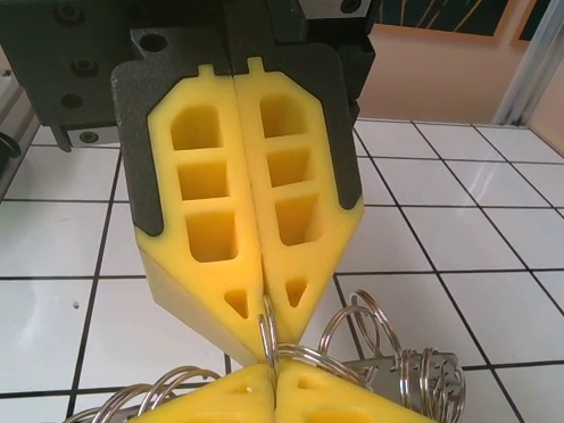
- the surface at (141, 281) to the surface at (504, 152) dist: 0.526 m
- distance the surface at (285, 214) to the surface at (187, 285): 0.027 m
- Euclidean the surface at (227, 10)–the surface at (238, 209): 0.049 m
- the surface at (504, 152) range from camera: 0.638 m
- the surface at (509, 298) depth value: 0.409 m
